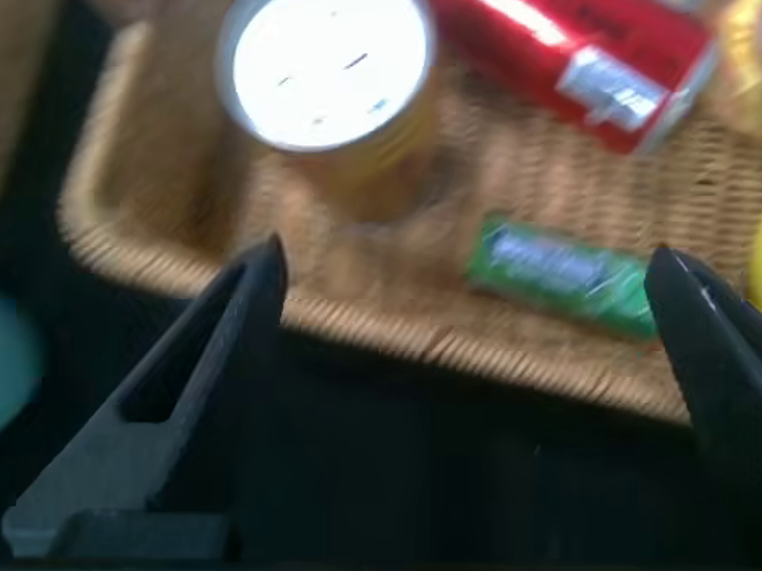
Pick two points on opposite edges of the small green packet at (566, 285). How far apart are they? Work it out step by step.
Real span ≈ 3.1 cm
Opposite edges: (558, 313), (579, 241)
Apparent span = √((579 - 558)² + (313 - 241)²) = 75 px
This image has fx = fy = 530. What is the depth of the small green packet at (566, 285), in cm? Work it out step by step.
Depth = focal length · real span / apparent span = 530 · 3.1 / 75 = 21.9 cm
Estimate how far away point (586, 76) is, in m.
0.194
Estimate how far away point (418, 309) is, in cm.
23.6
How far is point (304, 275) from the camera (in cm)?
23.8
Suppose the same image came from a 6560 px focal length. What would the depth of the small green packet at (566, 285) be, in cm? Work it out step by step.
Depth = focal length · real span / apparent span = 6560 · 3.1 / 75 = 271.1 cm
